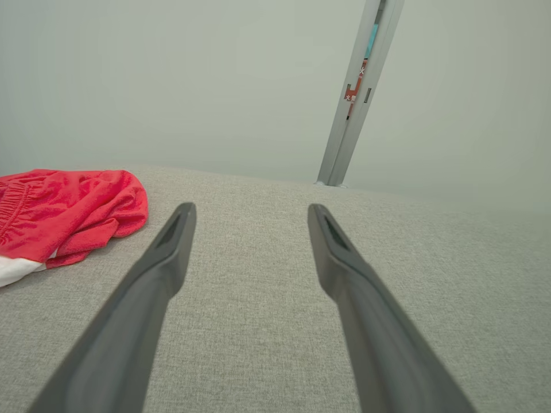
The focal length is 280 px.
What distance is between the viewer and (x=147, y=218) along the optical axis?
0.31 meters

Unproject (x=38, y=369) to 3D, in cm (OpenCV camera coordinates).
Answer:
(-15.7, 11.0, 16.5)

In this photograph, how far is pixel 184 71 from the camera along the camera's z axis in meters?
0.64

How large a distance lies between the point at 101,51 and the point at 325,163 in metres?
0.63

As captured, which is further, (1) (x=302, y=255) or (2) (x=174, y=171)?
(2) (x=174, y=171)

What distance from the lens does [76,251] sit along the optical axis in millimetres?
237

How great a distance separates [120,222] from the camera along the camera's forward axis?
0.28 metres

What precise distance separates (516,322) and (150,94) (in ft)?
2.50

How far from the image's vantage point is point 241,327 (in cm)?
22.2

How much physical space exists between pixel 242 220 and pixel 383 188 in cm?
61.1

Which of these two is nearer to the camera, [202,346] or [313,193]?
[202,346]

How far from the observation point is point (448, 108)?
730 millimetres

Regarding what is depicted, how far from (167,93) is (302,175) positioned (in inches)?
16.41

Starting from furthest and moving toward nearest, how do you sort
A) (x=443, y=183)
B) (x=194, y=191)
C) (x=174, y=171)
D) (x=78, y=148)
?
1. (x=443, y=183)
2. (x=78, y=148)
3. (x=174, y=171)
4. (x=194, y=191)

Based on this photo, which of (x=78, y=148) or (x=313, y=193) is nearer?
(x=313, y=193)

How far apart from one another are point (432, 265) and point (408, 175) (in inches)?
21.64

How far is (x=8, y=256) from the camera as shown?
0.20m

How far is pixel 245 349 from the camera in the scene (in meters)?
0.21

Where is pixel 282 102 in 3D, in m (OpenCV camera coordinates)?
(0.017, -0.259, 0.692)

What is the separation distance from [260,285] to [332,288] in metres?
0.18

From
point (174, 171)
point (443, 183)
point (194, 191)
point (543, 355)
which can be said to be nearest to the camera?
point (543, 355)

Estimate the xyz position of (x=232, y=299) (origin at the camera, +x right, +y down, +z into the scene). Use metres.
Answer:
(-0.037, 0.080, 0.241)

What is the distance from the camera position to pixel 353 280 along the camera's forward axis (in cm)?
7.8
